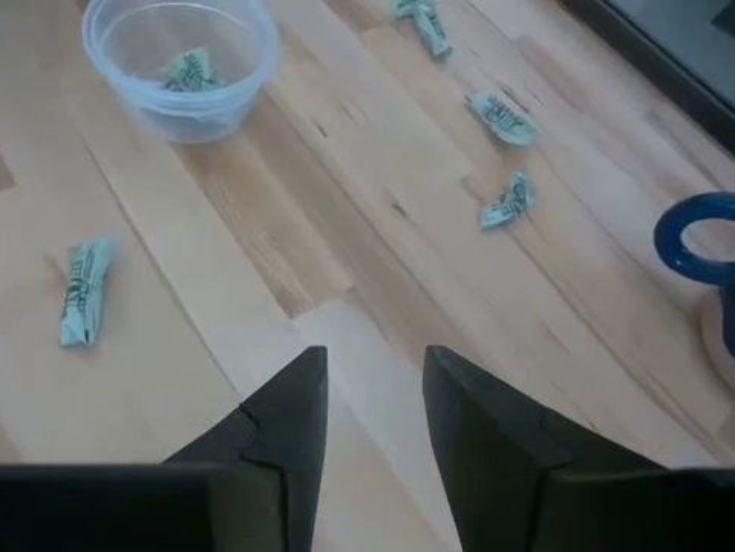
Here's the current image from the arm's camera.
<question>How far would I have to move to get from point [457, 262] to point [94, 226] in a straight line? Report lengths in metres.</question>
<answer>0.213 m.</answer>
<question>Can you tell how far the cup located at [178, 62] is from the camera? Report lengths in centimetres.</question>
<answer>29.6 cm.</answer>
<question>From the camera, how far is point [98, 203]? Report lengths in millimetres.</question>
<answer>270 mm.</answer>
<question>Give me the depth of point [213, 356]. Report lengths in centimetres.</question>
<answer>24.8 cm.</answer>
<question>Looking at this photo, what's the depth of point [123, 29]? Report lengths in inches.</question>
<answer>11.3 in.</answer>
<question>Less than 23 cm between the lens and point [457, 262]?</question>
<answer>No.</answer>
